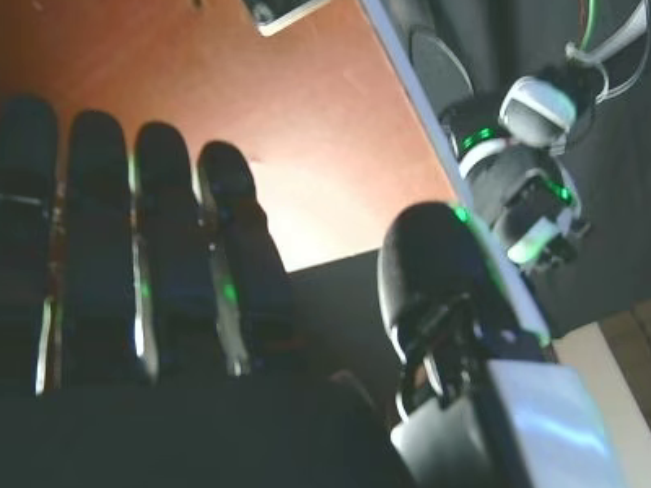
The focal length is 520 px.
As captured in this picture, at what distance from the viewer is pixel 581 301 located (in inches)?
40.73

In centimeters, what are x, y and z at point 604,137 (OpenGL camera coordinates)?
(45.9, 17.4, -89.9)

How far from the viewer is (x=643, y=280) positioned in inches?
40.45

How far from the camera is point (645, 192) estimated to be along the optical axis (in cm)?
94.9

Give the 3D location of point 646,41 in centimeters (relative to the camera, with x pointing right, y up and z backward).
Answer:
(26.0, 16.3, -44.6)

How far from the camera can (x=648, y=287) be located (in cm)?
103.4

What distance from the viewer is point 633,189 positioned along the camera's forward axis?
0.943 metres

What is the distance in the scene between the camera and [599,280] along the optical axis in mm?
1018

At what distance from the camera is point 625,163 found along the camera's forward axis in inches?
36.30

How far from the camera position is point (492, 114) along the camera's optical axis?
418 millimetres

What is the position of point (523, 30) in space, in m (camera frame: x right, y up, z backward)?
(0.290, 0.313, -0.817)

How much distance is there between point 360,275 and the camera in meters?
0.987
